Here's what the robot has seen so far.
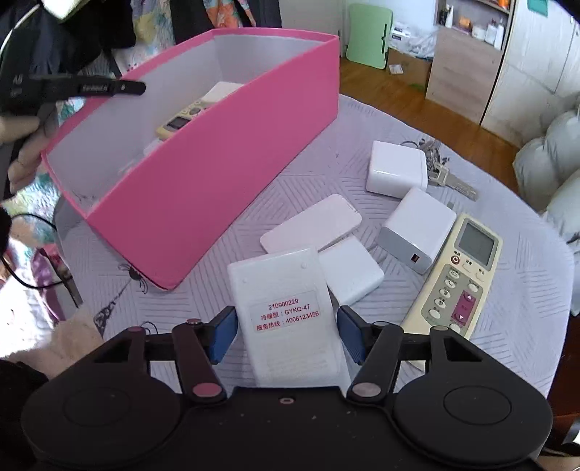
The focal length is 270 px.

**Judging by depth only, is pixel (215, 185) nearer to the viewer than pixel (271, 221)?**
Yes

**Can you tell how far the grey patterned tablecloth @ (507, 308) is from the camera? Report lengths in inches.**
The grey patterned tablecloth @ (507, 308) is at a depth of 6.6 in.

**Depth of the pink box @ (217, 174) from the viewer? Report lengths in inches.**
In this image, the depth of the pink box @ (217, 174) is roughly 7.3 in.

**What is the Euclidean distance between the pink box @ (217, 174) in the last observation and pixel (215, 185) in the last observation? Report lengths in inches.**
Pixel (215, 185) in the last observation lies at a distance from the pink box @ (217, 174) in the last observation of about 0.3 in.

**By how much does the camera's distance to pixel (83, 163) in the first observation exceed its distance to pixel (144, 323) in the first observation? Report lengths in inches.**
Relative to the camera, pixel (83, 163) in the first observation is deeper than pixel (144, 323) in the first observation by 2.2 in.

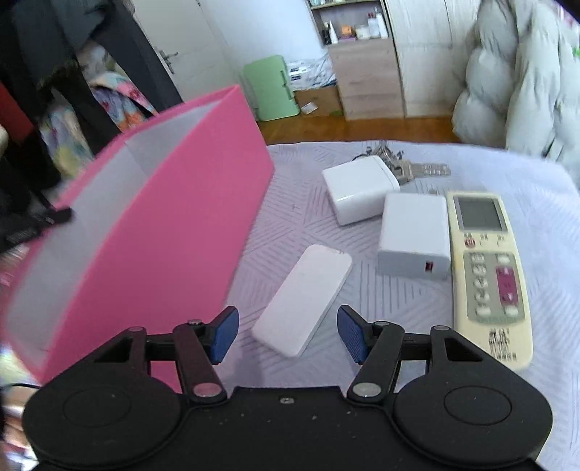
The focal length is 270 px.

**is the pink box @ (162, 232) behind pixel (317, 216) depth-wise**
No

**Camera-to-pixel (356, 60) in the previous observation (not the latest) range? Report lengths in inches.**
Pixel (356, 60) in the previous observation (not the latest) sits 73.8 in from the camera.

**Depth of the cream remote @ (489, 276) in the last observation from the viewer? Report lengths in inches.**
The z-distance from the camera to the cream remote @ (489, 276) in the last observation is 5.3 in.

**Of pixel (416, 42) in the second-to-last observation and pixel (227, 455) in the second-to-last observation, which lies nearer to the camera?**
For pixel (416, 42) in the second-to-last observation versus pixel (227, 455) in the second-to-last observation, closer to the camera is pixel (227, 455) in the second-to-last observation.

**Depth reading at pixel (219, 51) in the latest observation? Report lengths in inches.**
Seen from the camera, pixel (219, 51) in the latest observation lies at a depth of 67.2 in.

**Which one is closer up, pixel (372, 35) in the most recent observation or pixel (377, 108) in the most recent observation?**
Between pixel (377, 108) in the most recent observation and pixel (372, 35) in the most recent observation, the nearer to the camera turns out to be pixel (372, 35) in the most recent observation.

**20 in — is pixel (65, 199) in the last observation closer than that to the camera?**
Yes

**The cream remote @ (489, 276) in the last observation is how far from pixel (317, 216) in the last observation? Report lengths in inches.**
The cream remote @ (489, 276) in the last observation lies at a distance from pixel (317, 216) in the last observation of about 5.8 in.

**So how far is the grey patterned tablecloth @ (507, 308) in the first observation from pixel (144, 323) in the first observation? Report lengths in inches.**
Measured point to point, the grey patterned tablecloth @ (507, 308) in the first observation and pixel (144, 323) in the first observation are 11.8 in apart.

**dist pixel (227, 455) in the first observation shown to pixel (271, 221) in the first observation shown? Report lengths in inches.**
From pixel (227, 455) in the first observation shown to pixel (271, 221) in the first observation shown it is 7.8 in.

